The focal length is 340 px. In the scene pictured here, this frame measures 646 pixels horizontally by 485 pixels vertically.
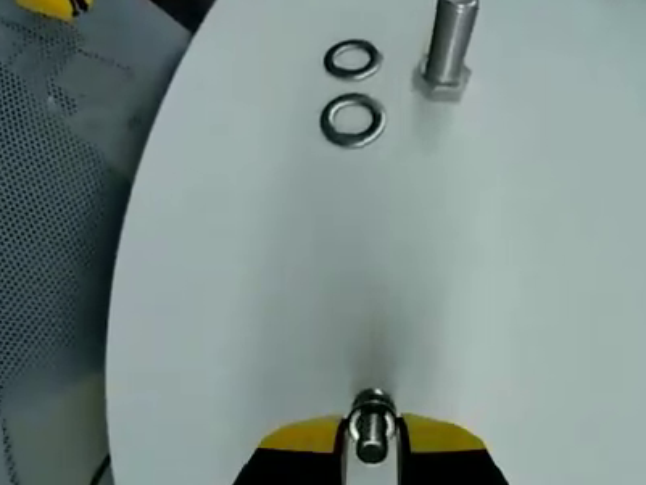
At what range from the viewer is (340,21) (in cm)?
20.6

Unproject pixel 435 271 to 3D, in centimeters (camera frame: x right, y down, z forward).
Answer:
(5.4, 1.3, 15.6)

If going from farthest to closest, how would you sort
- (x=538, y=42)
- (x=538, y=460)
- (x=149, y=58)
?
1. (x=149, y=58)
2. (x=538, y=42)
3. (x=538, y=460)

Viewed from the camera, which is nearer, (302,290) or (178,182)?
(302,290)

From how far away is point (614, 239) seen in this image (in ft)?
0.469

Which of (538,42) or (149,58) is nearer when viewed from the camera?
(538,42)

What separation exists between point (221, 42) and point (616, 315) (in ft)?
1.040

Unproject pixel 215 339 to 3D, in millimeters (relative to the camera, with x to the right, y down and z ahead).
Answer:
(-57, 49, 165)

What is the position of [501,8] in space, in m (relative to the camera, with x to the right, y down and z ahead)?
(0.132, -0.188, 0.194)

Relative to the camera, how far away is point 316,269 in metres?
0.165

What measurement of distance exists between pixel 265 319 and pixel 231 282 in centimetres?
2.7

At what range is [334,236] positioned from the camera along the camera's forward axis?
0.168 meters

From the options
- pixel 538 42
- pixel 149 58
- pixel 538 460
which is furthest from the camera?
pixel 149 58

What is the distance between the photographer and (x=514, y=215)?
0.512 feet

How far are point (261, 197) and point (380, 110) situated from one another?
0.265 ft

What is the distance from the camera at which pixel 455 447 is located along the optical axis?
0.076 metres

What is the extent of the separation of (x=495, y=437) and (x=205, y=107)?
0.255 m

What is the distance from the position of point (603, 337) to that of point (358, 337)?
13.5 centimetres

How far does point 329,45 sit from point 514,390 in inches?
9.11

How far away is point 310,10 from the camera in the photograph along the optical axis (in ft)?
0.702

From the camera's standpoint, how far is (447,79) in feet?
0.543

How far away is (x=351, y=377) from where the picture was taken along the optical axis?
0.494 feet

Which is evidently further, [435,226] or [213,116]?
[213,116]
